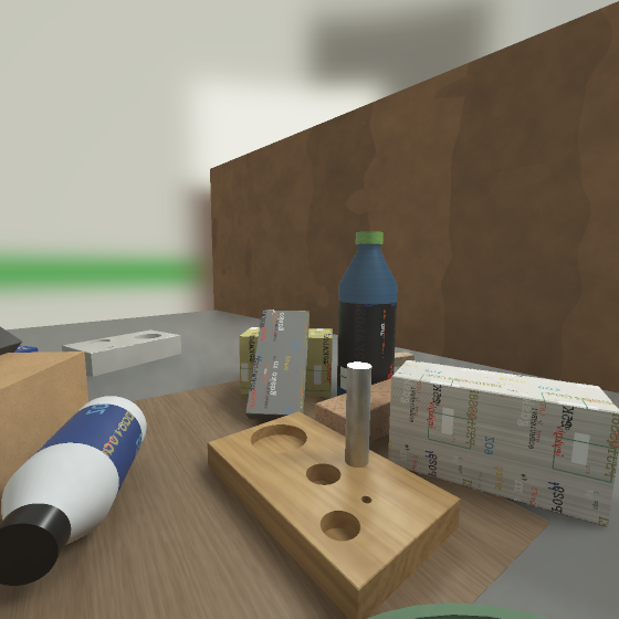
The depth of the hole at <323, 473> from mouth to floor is 1.2 cm.
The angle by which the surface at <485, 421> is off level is 90 deg.
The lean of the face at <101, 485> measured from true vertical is 16 deg.
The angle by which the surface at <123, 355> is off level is 90 deg.
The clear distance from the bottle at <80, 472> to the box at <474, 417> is 18.3 cm.
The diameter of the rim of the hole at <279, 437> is 4.4 cm.
